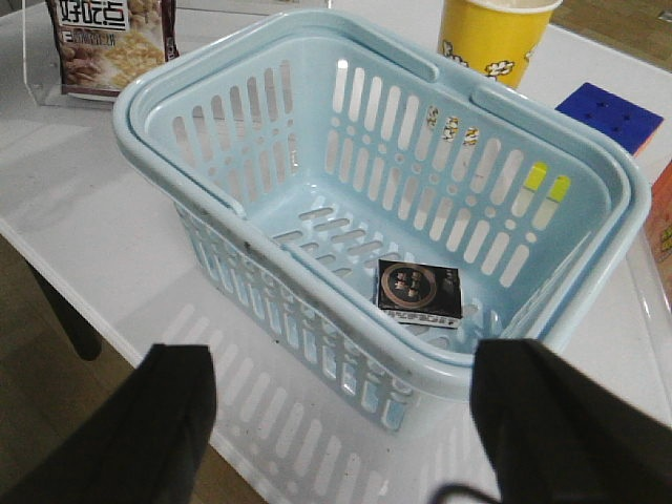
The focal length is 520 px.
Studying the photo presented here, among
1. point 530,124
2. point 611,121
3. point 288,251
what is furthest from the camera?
point 611,121

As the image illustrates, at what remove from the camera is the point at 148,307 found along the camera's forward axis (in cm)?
46.0

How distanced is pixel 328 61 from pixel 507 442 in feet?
1.346

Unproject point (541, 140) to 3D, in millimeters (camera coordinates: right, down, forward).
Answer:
(149, -71, 371)

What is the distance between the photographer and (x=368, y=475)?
38.2 cm

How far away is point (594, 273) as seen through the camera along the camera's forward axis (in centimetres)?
27.8

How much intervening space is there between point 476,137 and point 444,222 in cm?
8.4

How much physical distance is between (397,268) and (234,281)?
0.474 feet

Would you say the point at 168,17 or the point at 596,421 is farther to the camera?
the point at 168,17

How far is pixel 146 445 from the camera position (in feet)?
0.258

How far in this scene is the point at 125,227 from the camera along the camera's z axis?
0.515 metres

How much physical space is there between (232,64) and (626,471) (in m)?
0.392

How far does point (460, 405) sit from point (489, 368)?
34.6 cm

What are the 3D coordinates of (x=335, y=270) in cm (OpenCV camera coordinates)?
(0.3, 2.9, 48.8)

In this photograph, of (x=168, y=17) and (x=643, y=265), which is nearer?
(x=643, y=265)

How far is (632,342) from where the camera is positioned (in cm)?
46.8

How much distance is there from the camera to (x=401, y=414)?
0.343 meters

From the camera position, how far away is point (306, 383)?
42.3 cm

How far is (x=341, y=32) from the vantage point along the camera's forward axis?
43.8 centimetres

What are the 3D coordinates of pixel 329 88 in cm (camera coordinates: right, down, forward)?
(-0.3, -13.7, 47.0)

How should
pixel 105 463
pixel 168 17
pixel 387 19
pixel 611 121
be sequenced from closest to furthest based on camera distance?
pixel 105 463
pixel 611 121
pixel 168 17
pixel 387 19

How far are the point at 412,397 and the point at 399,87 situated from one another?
0.809 ft
